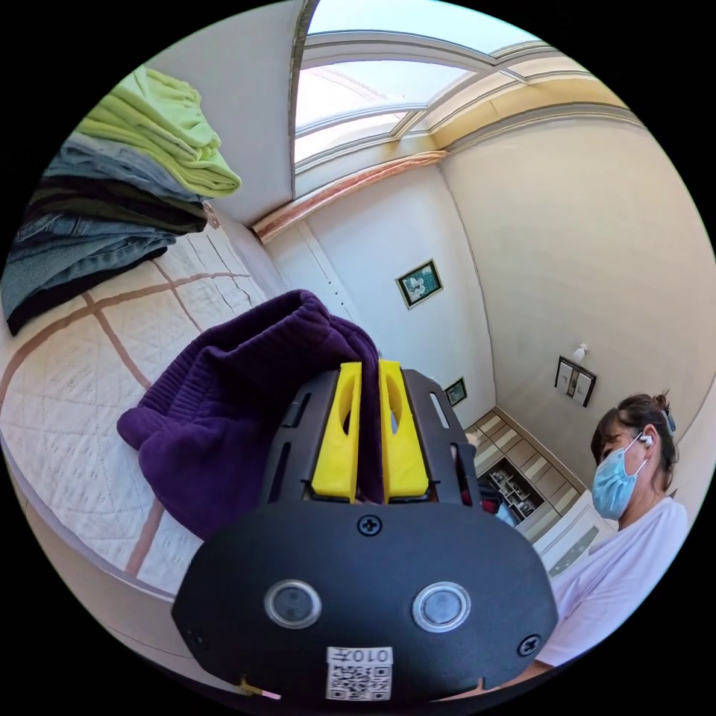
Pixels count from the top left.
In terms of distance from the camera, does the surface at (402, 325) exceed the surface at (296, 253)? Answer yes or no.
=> yes
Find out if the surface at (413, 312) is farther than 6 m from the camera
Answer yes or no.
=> no
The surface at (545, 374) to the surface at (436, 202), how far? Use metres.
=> ~2.61 m
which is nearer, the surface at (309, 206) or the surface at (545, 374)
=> That would be the surface at (309, 206).
